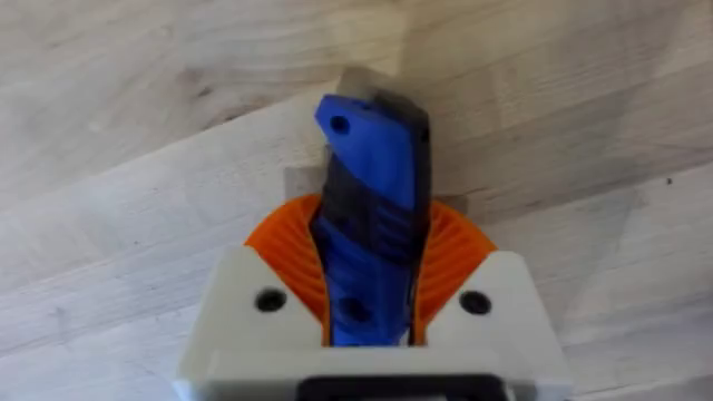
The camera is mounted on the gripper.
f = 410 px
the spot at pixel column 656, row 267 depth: 20.0 cm.
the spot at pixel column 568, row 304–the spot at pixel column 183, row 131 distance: 21.3 cm.
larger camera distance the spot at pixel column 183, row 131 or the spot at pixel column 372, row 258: The spot at pixel column 183, row 131.
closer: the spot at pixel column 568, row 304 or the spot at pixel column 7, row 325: The spot at pixel column 568, row 304.
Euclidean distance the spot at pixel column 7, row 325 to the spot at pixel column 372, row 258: 26.3 cm.
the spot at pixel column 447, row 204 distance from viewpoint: 19.2 cm.
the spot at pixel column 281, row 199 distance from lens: 20.0 cm.
